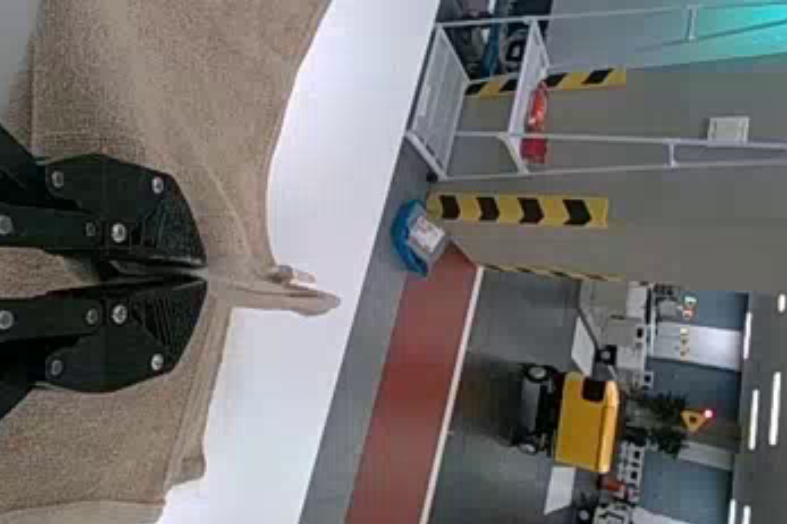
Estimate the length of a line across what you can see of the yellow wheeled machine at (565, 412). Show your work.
Physical size: about 70.7 cm
Edge pixels: (555, 459), (574, 372)
Size in pixels = sqrt((574 - 555)^2 + (459 - 372)^2) = 89 px
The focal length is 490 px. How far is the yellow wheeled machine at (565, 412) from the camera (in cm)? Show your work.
Distance from the camera = focal length * physical size / size in pixels = 490 * 70.7 / 89 = 389.2 cm
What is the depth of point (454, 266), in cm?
273.7
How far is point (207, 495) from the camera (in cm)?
35.6
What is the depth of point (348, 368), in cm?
193.3
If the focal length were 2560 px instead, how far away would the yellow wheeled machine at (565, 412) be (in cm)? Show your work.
Distance from the camera = focal length * physical size / size in pixels = 2560 * 70.7 / 89 = 2033.6 cm
